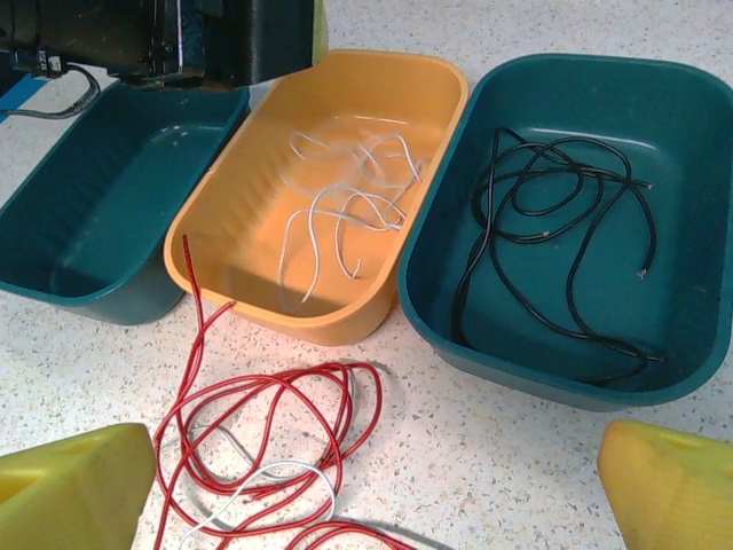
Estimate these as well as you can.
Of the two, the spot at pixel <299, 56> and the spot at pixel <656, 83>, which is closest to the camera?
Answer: the spot at pixel <299, 56>
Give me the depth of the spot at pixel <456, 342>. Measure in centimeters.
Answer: 29.4 centimetres
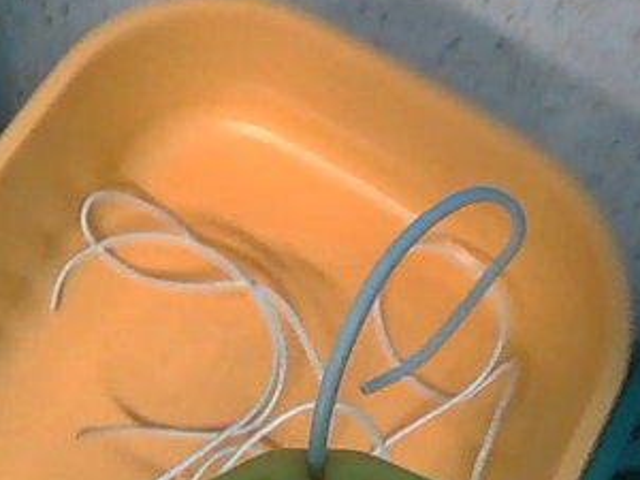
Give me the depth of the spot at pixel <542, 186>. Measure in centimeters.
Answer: 22.0 centimetres
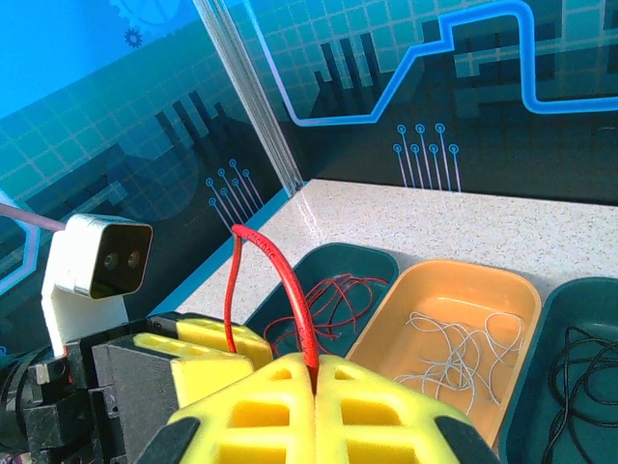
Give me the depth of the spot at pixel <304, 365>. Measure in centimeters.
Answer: 8.3 centimetres
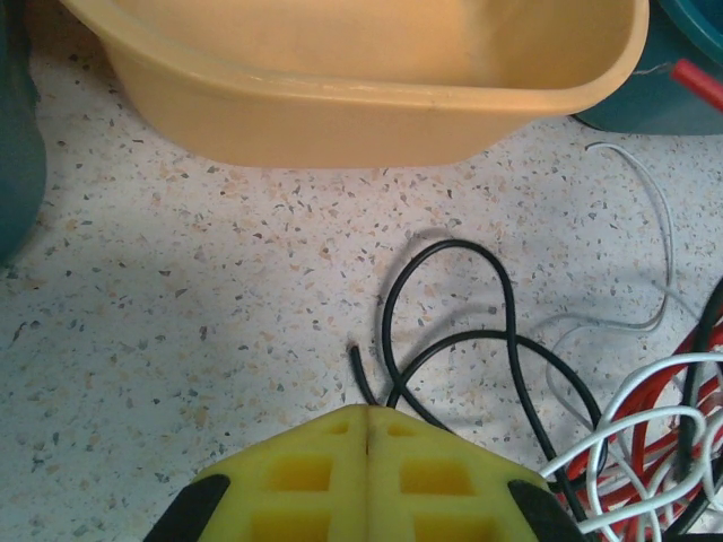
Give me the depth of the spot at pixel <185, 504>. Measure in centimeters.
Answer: 5.8 centimetres
